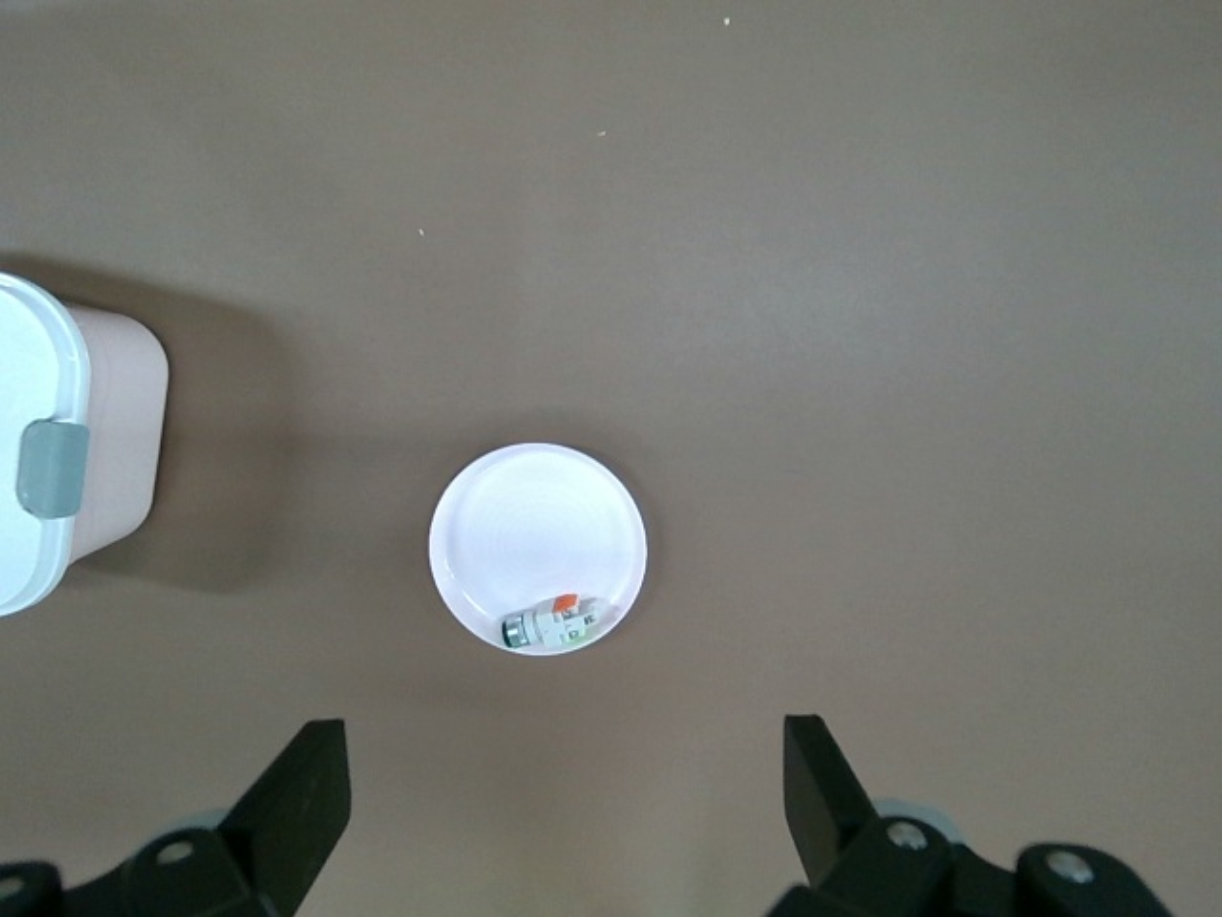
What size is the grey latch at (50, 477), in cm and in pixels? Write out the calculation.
Physical span ≈ 6.5 cm
Opposite edges: (46, 519), (57, 422)
Span in the image = √((57 - 46)² + (519 - 422)²) = 98 px
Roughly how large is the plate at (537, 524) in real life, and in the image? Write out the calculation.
Physical span ≈ 18.4 cm
Opposite edges: (430, 549), (646, 549)
Span in the image = 646 - 430 = 216 px
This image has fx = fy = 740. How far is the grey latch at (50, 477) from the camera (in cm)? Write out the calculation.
Distance from the camera = focal length · physical span / span in the image = 740 · 6.5 / 98 = 49.1 cm
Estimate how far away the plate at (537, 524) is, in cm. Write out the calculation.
Distance from the camera = focal length · physical span / span in the image = 740 · 18.4 / 216 = 63.0 cm
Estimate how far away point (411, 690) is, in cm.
66.5
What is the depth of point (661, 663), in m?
0.652
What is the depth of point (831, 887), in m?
0.091
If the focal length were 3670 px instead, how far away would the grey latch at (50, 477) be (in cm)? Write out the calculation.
Distance from the camera = focal length · physical span / span in the image = 3670 · 6.5 / 98 = 243.4 cm
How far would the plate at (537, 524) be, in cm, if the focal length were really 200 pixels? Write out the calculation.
Distance from the camera = focal length · physical span / span in the image = 200 · 18.4 / 216 = 17.0 cm
